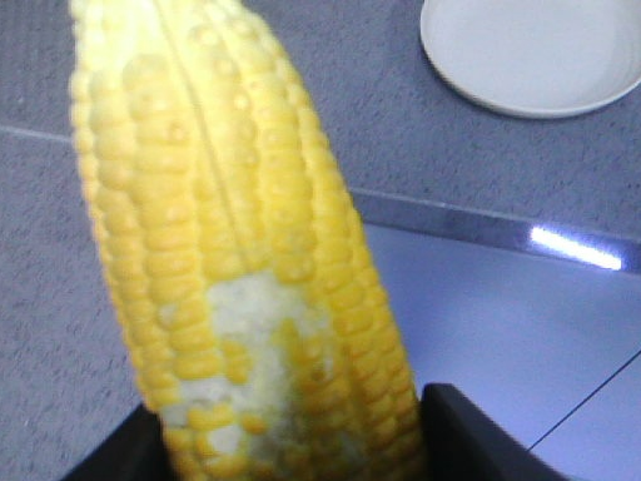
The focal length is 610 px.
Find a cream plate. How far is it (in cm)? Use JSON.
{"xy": [542, 59], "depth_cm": 54.5}
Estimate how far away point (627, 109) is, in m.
0.520
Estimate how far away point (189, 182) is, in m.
0.091
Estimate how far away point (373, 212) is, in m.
0.511
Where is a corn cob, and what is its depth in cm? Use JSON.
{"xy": [261, 337], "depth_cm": 9.3}
